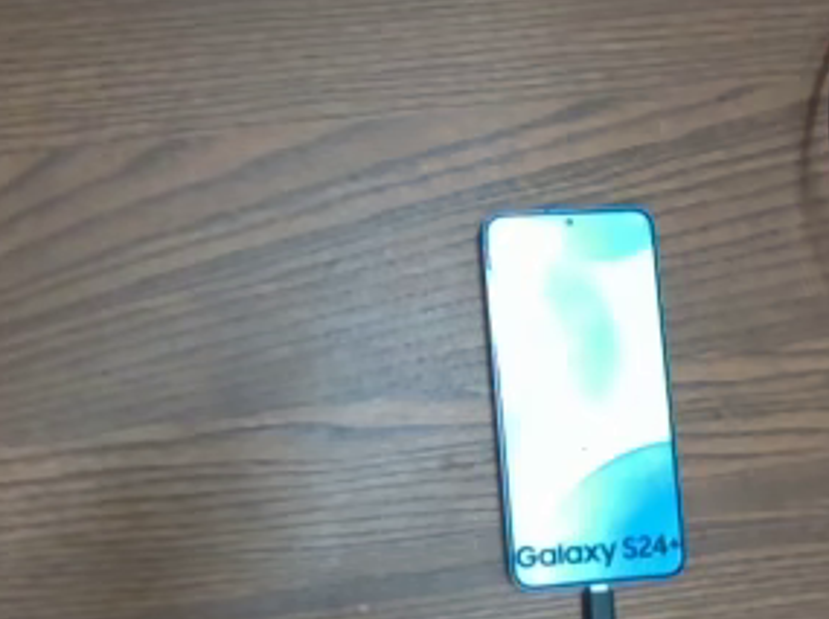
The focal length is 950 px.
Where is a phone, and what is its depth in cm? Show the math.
Location: (571, 260)
Opposite edges: (567, 212), (599, 582)
Apparent span = √((599 - 567)² + (582 - 212)²) = 371 px
Physical span ≈ 15.7 cm
Distance from the camera = focal length · physical span / apparent span = 950 · 15.7 / 371 = 40.2 cm
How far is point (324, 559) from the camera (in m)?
0.388
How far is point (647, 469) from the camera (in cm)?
39.8
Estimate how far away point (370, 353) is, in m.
0.397
